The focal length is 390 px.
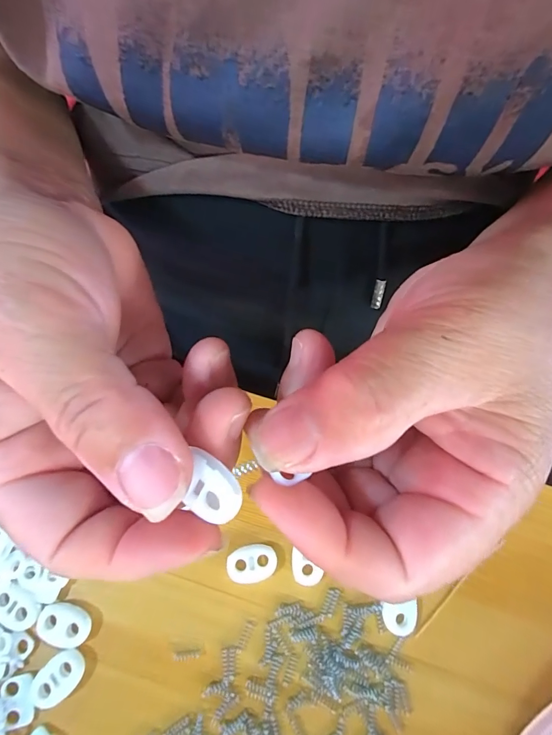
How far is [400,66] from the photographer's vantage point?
5.43 inches

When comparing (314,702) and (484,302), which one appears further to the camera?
(314,702)

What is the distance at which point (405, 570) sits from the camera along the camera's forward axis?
0.090 m

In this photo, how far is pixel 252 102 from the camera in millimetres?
148

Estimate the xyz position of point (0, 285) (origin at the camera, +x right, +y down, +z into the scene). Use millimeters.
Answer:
(-64, -19, 89)

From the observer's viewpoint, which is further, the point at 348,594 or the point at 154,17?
the point at 348,594

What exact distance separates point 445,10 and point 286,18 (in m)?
0.052

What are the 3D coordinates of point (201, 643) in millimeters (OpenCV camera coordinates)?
(-32, 121, 168)

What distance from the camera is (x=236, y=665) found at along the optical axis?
166 mm

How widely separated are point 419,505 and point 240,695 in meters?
0.133

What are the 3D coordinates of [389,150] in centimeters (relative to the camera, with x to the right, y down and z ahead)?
(4.7, -9.0, 16.1)

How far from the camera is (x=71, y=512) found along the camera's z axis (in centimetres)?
9.9

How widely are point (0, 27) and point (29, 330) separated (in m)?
0.141

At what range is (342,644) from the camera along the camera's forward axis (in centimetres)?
16.8

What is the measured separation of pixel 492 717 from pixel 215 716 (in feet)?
0.388

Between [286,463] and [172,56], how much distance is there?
0.497 ft

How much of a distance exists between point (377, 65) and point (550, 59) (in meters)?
0.057

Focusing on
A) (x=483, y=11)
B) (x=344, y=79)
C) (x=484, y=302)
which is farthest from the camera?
(x=344, y=79)

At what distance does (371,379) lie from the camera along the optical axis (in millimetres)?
89

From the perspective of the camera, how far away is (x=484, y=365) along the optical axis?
0.094 m

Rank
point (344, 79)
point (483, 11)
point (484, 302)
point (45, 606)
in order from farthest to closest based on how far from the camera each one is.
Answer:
point (45, 606), point (344, 79), point (483, 11), point (484, 302)

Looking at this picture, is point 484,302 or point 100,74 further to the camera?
point 100,74

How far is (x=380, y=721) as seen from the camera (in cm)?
16.1
